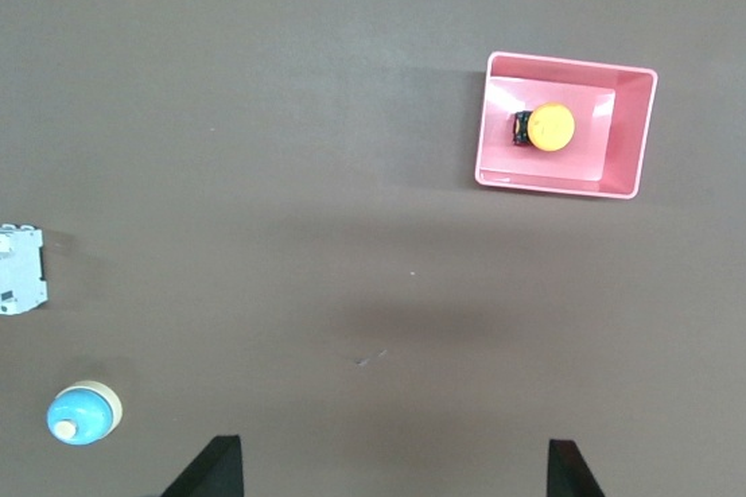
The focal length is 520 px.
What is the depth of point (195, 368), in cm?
55.0
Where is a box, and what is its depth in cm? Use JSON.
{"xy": [633, 125], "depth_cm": 46.4}
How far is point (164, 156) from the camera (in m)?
0.499
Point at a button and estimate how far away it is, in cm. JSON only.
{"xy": [551, 125], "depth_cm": 41.9}
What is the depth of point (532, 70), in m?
0.465
